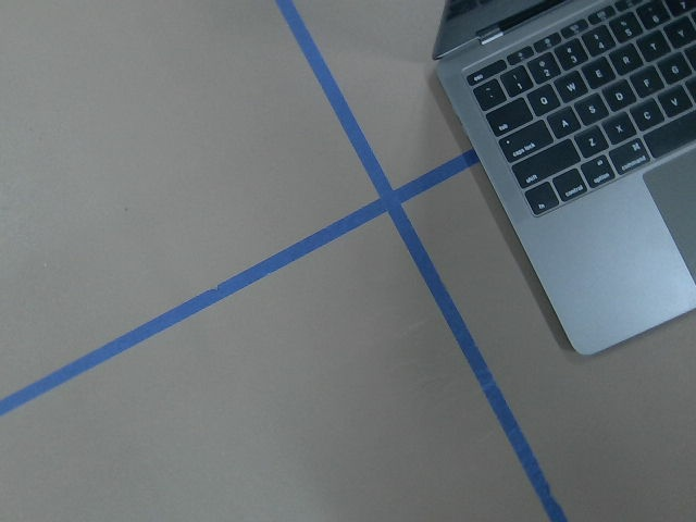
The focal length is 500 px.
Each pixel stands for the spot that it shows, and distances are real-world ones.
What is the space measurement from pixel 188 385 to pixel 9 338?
0.136 meters

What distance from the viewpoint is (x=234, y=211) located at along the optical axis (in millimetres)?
347

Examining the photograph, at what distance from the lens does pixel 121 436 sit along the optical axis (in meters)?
0.350

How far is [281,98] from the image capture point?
34.6 cm

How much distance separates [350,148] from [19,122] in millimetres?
240

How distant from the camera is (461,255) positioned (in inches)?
13.12

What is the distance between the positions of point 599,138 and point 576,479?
21.9 centimetres

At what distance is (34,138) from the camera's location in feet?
1.180

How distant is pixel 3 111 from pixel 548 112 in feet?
1.247

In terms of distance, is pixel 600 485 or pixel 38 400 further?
pixel 38 400

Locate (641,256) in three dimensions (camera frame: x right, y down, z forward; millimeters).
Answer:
(187, -4, 321)

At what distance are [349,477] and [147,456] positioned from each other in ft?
0.460

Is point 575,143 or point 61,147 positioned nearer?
point 575,143

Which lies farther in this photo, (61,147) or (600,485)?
(61,147)

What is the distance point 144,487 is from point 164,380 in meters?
0.076

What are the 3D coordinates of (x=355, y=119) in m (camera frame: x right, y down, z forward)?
(0.005, -0.097, 0.341)

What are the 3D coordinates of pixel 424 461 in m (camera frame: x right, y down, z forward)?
(0.050, 0.131, 0.332)

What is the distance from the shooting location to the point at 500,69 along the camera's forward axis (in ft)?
1.078

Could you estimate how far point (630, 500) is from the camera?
32.1 centimetres

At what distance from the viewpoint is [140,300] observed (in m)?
0.351

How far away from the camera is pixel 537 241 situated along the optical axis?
12.85 inches
